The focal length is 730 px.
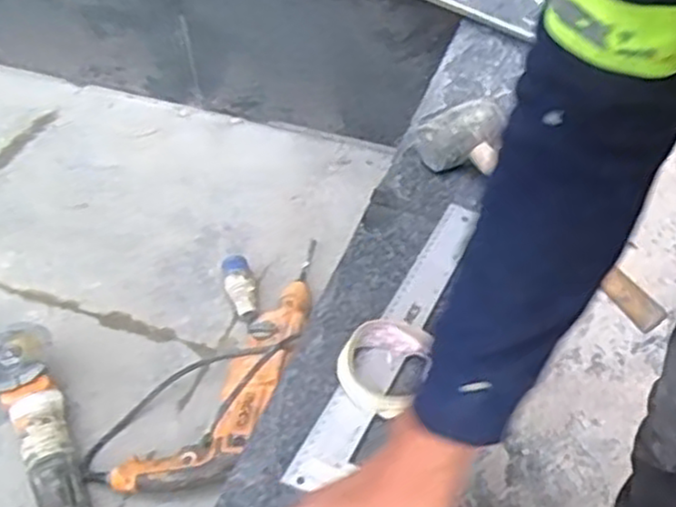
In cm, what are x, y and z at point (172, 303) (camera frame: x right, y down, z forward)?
(-27.4, 8.2, 127.6)

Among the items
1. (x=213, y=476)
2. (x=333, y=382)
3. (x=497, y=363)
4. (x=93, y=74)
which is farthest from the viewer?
(x=93, y=74)

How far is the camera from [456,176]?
838 mm

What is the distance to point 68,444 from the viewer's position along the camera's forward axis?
3.429 feet

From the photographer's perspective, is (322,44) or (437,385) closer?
(437,385)

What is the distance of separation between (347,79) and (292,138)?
20.7 centimetres

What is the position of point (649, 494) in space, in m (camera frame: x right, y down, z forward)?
(0.386, 0.298, 0.881)

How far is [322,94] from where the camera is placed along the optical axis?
148.5cm

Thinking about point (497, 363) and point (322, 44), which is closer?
point (497, 363)

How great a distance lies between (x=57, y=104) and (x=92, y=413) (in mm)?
855

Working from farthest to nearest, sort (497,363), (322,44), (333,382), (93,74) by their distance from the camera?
(93,74), (322,44), (333,382), (497,363)

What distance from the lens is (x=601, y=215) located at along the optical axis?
369mm

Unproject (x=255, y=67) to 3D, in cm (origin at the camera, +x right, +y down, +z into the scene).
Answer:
(-16.3, -38.0, 148.8)

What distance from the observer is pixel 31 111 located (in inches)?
66.49

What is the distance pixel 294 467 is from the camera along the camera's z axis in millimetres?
591

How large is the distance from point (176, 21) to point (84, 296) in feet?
1.912

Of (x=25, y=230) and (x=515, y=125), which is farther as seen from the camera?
(x=25, y=230)

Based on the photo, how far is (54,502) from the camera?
98.3cm

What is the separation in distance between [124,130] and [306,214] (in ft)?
1.564

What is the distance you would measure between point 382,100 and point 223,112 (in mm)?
382

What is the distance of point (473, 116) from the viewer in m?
0.818

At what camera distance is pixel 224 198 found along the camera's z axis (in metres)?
1.448

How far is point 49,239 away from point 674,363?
109.8cm
